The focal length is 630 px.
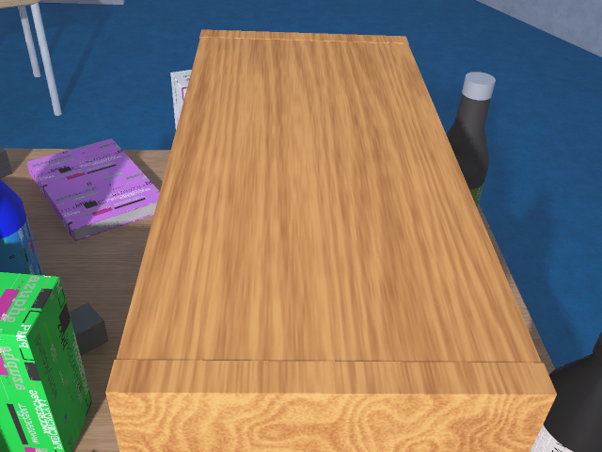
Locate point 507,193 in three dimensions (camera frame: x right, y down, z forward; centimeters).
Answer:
(70.8, -11.1, 214.6)

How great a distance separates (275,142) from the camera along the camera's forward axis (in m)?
0.370

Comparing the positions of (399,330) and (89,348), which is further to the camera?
(89,348)

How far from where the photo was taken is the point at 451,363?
243 mm

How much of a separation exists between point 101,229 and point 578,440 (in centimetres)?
57.7

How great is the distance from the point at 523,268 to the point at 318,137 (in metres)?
1.607

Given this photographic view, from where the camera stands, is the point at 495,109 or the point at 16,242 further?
the point at 495,109

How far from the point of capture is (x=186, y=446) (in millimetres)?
248

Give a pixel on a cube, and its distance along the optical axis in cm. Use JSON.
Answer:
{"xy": [87, 328], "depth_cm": 60.9}

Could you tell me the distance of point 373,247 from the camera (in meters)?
0.297

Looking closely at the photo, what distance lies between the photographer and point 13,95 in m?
2.552

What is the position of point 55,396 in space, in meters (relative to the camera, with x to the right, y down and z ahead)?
(-0.194, 0.135, 0.495)

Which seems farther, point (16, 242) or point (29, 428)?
point (16, 242)

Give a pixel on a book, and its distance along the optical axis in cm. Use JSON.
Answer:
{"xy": [94, 188], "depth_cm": 81.6}

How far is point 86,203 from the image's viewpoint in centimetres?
79.0

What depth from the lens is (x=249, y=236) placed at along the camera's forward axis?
0.982 ft

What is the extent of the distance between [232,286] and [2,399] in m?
0.310

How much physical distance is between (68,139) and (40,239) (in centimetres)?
166.4

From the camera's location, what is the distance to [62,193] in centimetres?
80.5
